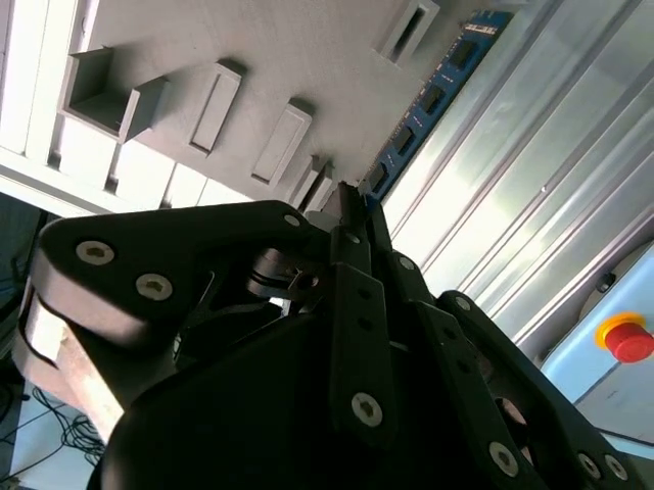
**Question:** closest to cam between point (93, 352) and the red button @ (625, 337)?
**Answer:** Point (93, 352)

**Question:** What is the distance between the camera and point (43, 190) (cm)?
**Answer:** 29 centimeters

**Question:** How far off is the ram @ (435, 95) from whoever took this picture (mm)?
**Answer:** 143 millimeters

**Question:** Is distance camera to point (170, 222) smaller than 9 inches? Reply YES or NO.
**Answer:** YES

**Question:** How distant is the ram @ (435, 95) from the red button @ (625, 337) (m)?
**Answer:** 0.26 meters

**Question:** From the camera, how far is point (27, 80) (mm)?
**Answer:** 252 millimeters

